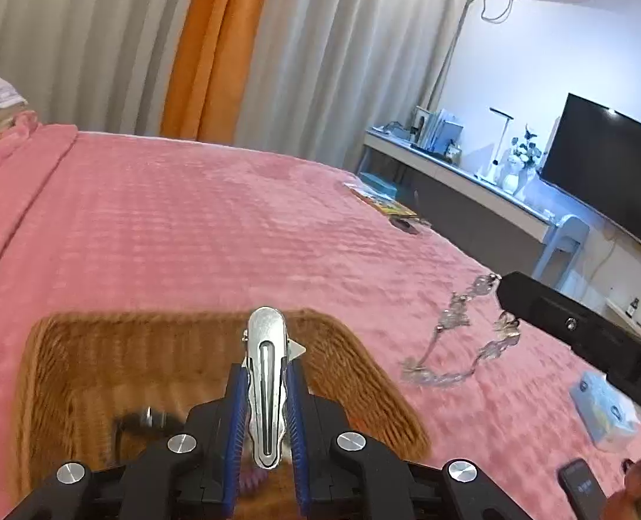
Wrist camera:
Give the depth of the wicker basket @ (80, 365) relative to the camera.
0.24m

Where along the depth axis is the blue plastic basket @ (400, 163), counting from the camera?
not visible

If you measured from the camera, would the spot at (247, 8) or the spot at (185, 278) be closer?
the spot at (185, 278)

